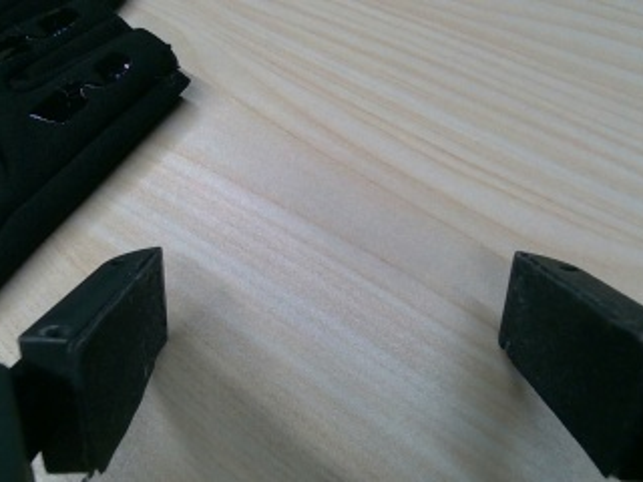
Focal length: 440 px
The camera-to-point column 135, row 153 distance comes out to 12.7 cm.
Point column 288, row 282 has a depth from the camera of 11.0 cm.
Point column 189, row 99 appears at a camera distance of 13.9 cm.
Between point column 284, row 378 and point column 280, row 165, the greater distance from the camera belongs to point column 280, row 165.
